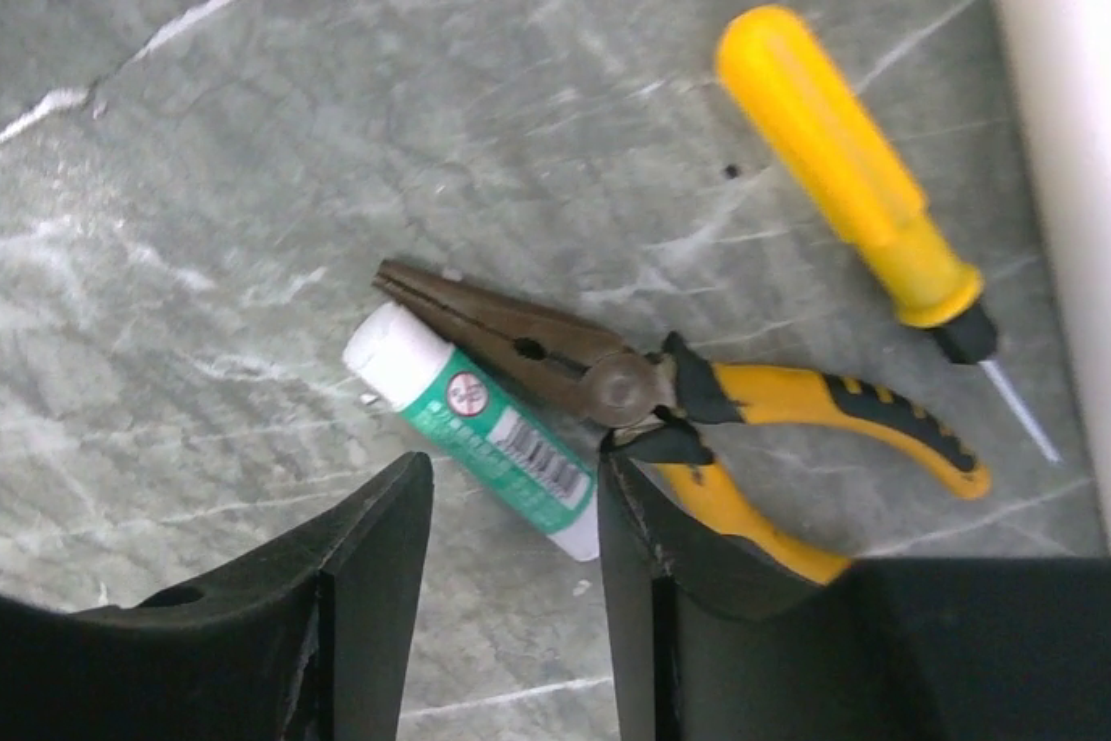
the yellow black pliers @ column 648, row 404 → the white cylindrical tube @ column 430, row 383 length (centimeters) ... 5
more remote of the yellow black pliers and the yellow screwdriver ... yellow black pliers
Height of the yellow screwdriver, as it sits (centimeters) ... 2
